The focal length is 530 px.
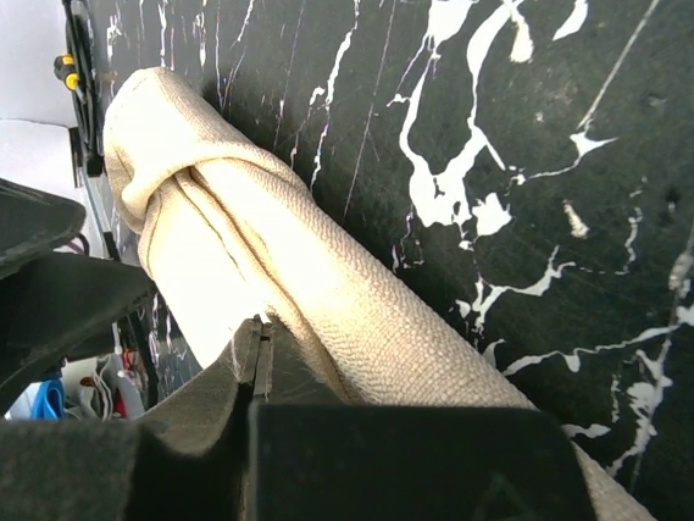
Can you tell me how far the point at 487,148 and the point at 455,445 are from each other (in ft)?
0.213

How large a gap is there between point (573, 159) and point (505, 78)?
0.017 metres

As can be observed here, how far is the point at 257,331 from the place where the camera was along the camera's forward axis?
12.7cm

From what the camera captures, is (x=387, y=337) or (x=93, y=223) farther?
(x=93, y=223)

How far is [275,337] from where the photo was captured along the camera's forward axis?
122 millimetres

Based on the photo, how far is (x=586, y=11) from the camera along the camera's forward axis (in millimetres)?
71

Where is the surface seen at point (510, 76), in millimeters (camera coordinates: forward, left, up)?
(82, -24, 28)

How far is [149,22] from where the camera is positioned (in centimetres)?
25.3

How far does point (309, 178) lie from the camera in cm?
14.1

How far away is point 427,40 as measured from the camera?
0.314 feet

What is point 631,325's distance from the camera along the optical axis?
7.3cm

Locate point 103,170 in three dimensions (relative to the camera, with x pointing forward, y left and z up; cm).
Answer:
(48.7, 23.5, 8.7)

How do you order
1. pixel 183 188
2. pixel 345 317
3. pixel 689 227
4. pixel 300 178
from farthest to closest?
pixel 183 188, pixel 300 178, pixel 345 317, pixel 689 227

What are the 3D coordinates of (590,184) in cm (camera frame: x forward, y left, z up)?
(7.4, -3.2, 1.0)

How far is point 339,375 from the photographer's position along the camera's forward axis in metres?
0.117

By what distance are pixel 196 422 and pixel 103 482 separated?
45 millimetres

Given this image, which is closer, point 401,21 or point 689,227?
point 689,227

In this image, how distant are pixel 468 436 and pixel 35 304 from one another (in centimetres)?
25.5

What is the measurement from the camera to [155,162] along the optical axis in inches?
6.61

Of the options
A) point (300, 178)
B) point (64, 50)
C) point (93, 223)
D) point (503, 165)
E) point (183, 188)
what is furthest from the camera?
point (93, 223)

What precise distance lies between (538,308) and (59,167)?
722mm

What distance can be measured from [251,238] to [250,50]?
0.196 ft

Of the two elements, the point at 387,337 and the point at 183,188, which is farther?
the point at 183,188
